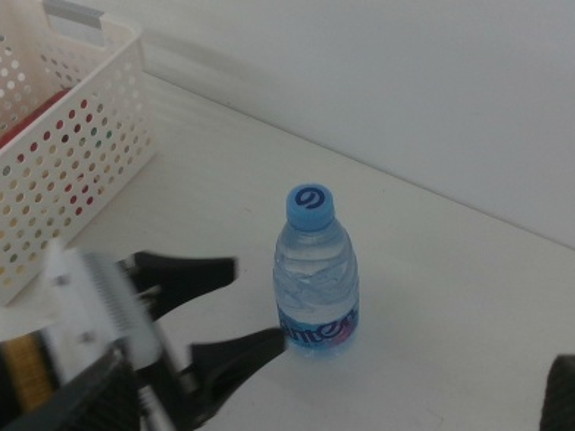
Operator: What distance lies between the bottle and the tips of the gripper? Report lengths in m.
Robot: Approximately 0.350 meters.
